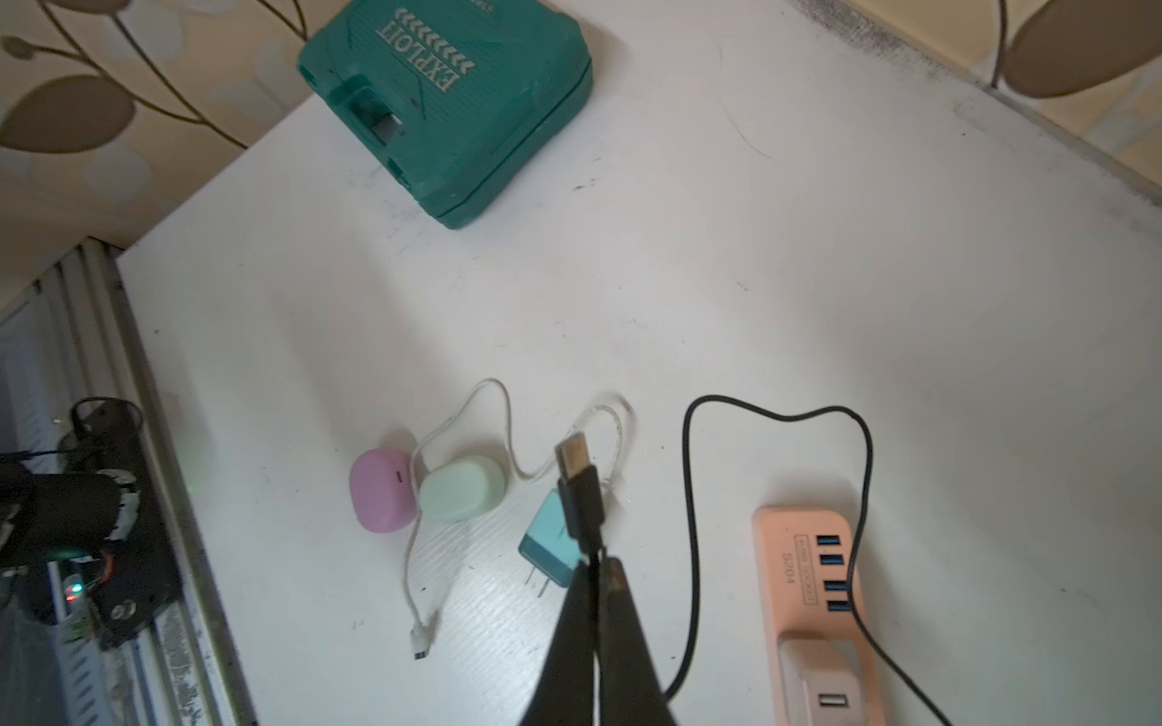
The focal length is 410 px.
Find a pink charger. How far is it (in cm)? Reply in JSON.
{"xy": [381, 480], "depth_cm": 30.4}
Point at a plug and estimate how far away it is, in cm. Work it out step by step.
Position in the image: (820, 671)
Opposite edges: (783, 684), (860, 678)
Apparent size = √((860 − 783)² + (684 − 678)²) = 77 px
Actual size ≈ 3.6 cm
Depth = focal length × actual size ÷ apparent size = 410 × 3.6 ÷ 77 = 19.2 cm
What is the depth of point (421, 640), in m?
0.289
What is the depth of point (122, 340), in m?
0.417
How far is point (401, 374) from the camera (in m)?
0.350
